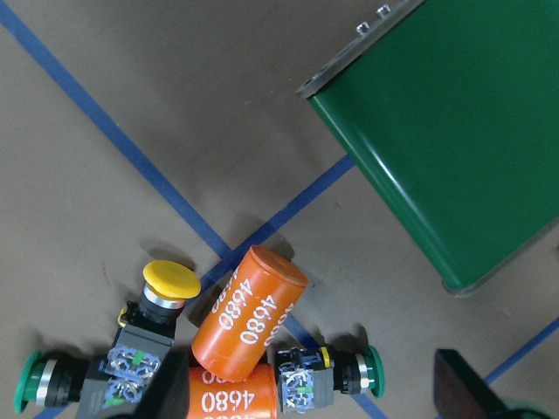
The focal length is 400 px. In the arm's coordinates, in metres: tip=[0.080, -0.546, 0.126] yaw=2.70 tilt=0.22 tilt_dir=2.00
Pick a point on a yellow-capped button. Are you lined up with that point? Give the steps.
Yellow-capped button: pixel (171, 279)
Going straight down, the gripper lands at: (279, 276)
Error right in the image ≈ -0.065 m
Error up in the image ≈ -0.010 m
Image right, in the arm's axes = (cos(yaw), sin(yaw)) = (cos(2.70), sin(2.70)) = (-0.904, 0.427)
Image up, in the arm's axes = (-sin(yaw), cos(yaw)) = (-0.427, -0.904)
Move = error right · image right + error up · image up = -0.065 · (-0.904, 0.427) + (-0.010) · (-0.427, -0.904) = (0.063, -0.019) m
New position = tip + move = (0.080, -0.546) + (0.063, -0.019) = (0.143, -0.565) m
Distance to move = √(0.063² + (-0.019)²) = 0.066 m
Lined up (within 0.02 m)? 0.066 ≥ 0.02, so no
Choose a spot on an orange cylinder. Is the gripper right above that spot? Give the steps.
Orange cylinder: pixel (263, 290)
Going straight down, the gripper lands at: (279, 276)
Error right in the image ≈ -0.010 m
Error up in the image ≈ -0.007 m
Image right, in the arm's axes = (cos(yaw), sin(yaw)) = (cos(2.70), sin(2.70)) = (-0.904, 0.427)
Image up, in the arm's axes = (-sin(yaw), cos(yaw)) = (-0.427, -0.904)
Move = error right · image right + error up · image up = -0.010 · (-0.904, 0.427) + (-0.007) · (-0.427, -0.904) = (0.012, 0.002) m
New position = tip + move = (0.080, -0.546) + (0.012, 0.002) = (0.092, -0.544) m
Distance to move = √(0.012² + 0.002²) = 0.012 m
Lined up (within 0.02 m)? 0.012 < 0.02, so yes
